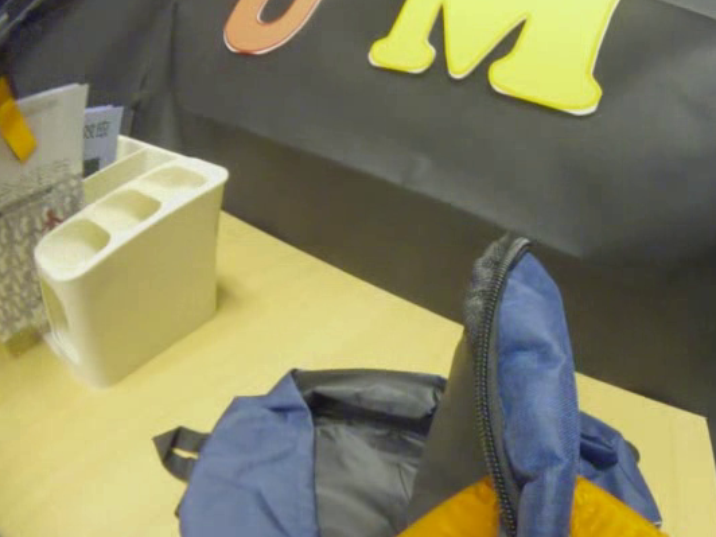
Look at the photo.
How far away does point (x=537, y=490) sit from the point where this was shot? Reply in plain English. Its depth is about 10 centimeters.
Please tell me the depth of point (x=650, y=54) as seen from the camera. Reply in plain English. It's about 38 centimeters away.
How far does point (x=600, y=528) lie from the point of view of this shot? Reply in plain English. Estimated at 8 centimeters.
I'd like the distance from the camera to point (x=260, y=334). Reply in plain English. 55 centimeters or so.
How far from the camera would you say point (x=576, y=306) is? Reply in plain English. That's 50 centimeters.
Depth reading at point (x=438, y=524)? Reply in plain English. Its depth is about 10 centimeters.
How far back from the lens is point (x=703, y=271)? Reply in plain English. The camera is 39 centimeters from point (x=703, y=271).
